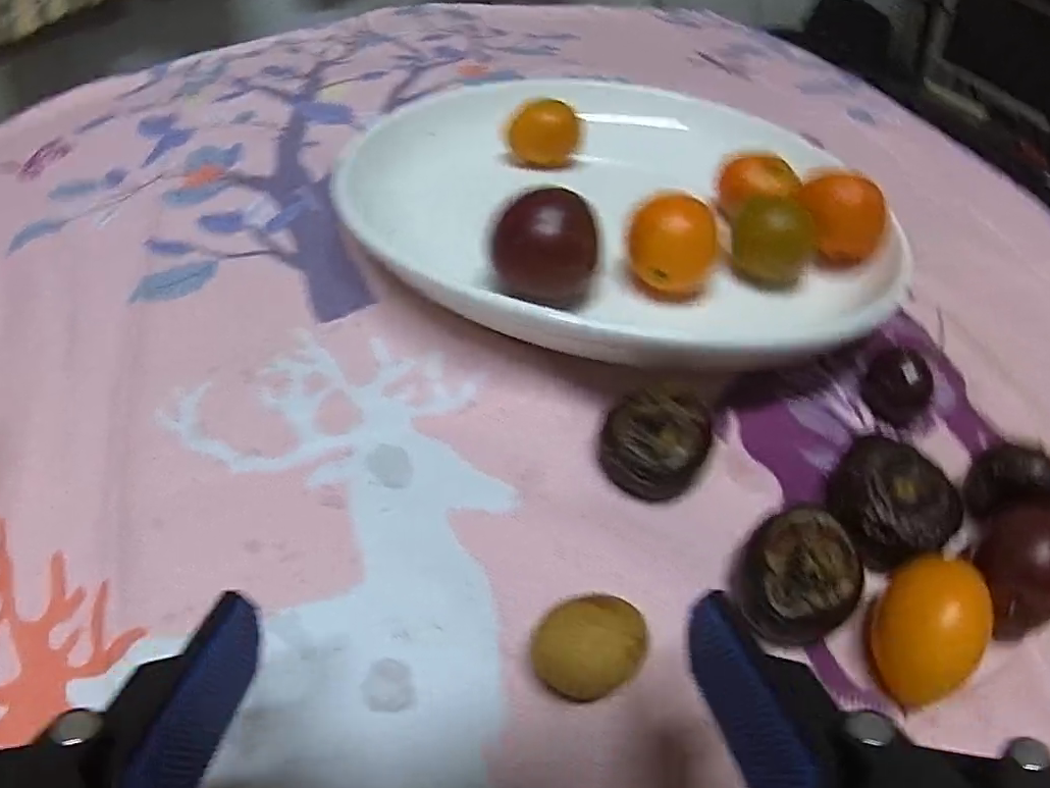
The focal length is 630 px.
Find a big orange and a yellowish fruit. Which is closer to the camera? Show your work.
Big orange: pixel (845, 205), depth ~ 21.5 cm
Yellowish fruit: pixel (590, 641), depth ~ 12.8 cm
Compare the depths: 12.8 < 21.5
Answer: yellowish fruit
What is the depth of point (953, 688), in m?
0.11
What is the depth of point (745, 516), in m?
0.17
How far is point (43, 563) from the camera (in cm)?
15.6
